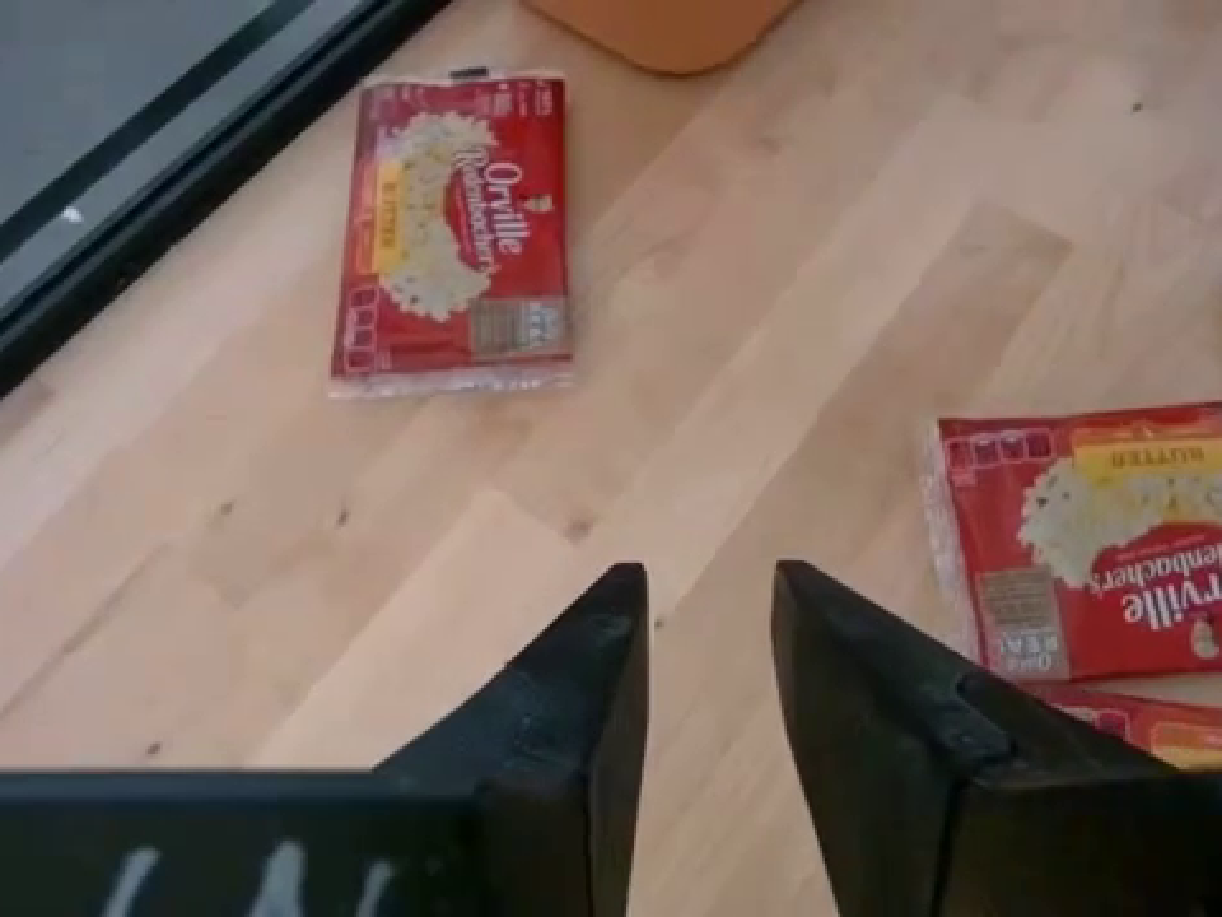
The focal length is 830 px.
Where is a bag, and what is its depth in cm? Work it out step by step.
Position in the image: (451, 225)
Edge pixels: (344, 236), (565, 231)
Span in the image = √((565 - 344)² + (236 - 231)²) = 221 px
Actual span ≈ 10.2 cm
Depth = focal length × actual span / span in the image = 830 × 10.2 / 221 = 38.3 cm
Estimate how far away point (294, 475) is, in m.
0.35
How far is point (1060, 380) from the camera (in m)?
0.35
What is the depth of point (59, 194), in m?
1.49
